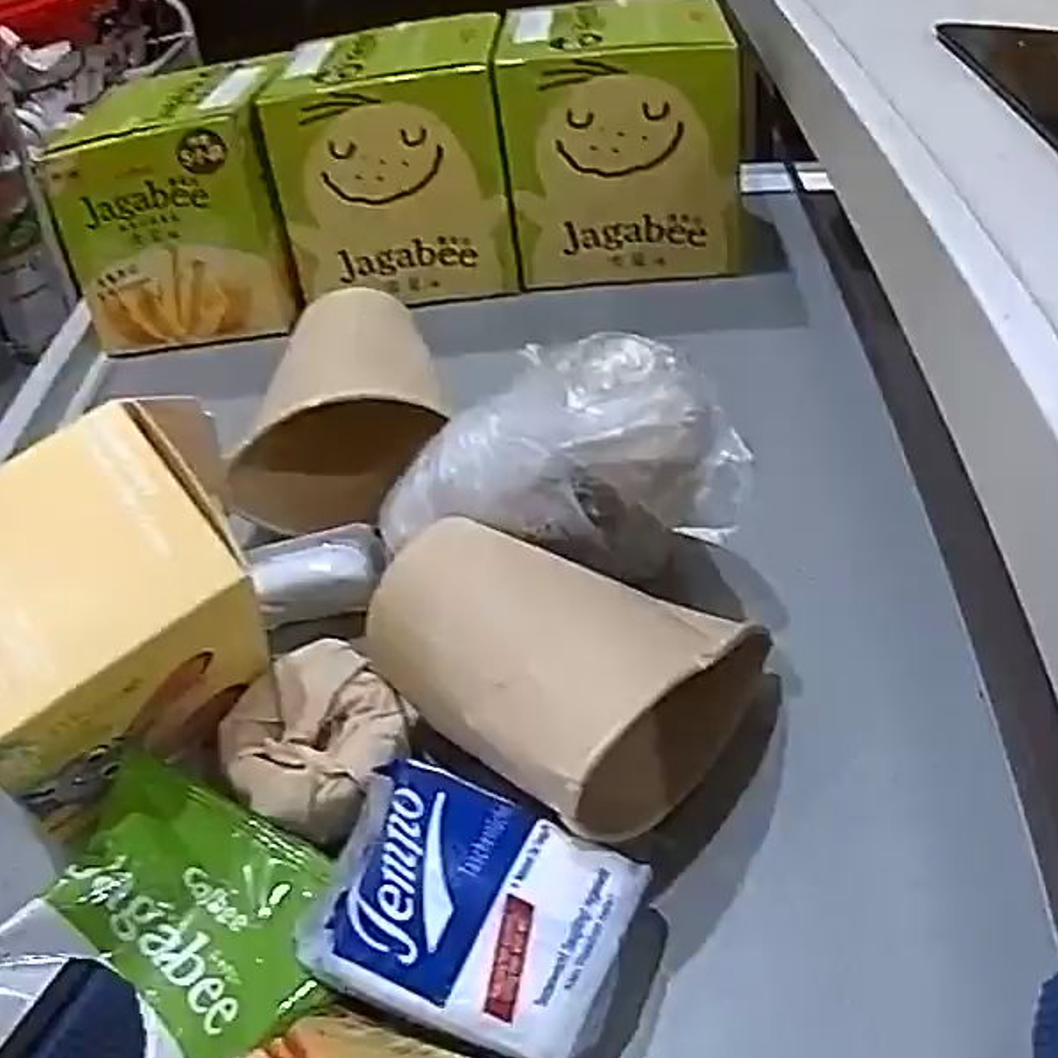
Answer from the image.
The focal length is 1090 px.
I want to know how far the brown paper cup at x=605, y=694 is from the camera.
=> 25.3 centimetres.
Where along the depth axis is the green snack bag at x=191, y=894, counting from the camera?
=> 26.7 centimetres.
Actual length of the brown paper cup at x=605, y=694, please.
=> 10.0 centimetres.
